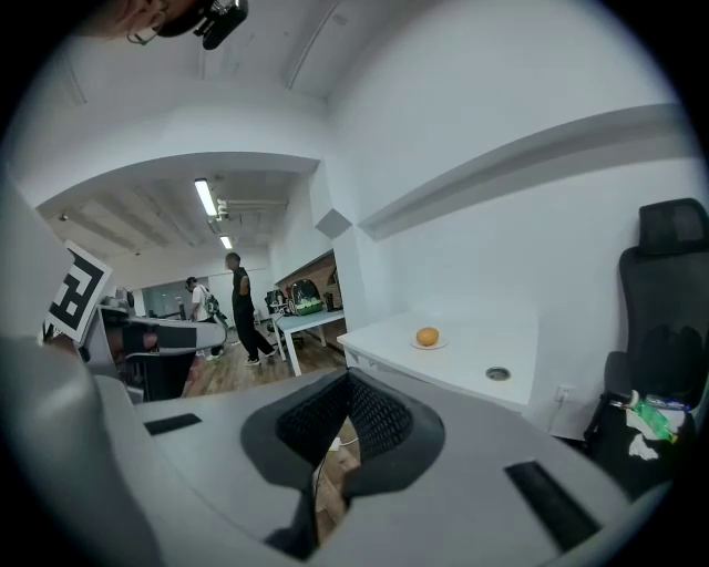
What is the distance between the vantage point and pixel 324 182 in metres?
1.231

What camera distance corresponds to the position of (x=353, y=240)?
1.281 m

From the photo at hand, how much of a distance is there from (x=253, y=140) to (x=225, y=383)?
106.42 inches

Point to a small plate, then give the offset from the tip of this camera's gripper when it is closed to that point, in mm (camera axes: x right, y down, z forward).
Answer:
(419, 344), offset (259, 183, 497)

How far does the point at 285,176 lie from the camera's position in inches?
100.45

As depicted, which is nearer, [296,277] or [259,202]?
[259,202]

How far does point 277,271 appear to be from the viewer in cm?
478.6

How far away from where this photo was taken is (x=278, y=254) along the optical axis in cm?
428.7

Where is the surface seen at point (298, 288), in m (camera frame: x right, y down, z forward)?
(-0.609, 0.048, 1.778)

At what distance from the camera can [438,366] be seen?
446mm

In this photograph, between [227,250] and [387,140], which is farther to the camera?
[227,250]

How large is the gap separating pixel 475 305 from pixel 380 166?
1.006 meters

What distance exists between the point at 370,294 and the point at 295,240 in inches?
83.89

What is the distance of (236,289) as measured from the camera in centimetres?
224.2

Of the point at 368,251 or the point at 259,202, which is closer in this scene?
the point at 368,251

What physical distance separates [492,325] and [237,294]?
2886mm

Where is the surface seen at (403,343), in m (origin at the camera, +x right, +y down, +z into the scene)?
(0.205, 0.248, 0.657)

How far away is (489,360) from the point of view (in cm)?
38.8
